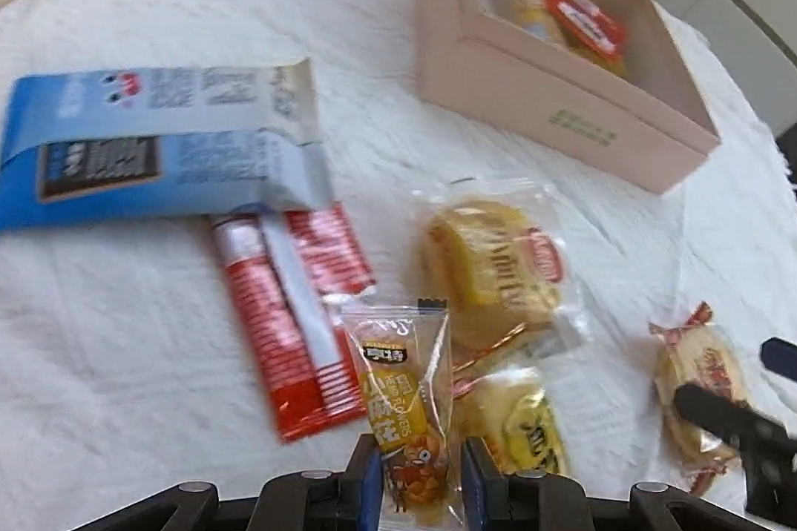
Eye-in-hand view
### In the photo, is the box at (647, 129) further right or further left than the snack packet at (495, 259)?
right

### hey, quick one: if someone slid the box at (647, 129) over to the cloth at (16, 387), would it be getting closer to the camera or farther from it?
closer

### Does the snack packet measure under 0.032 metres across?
no

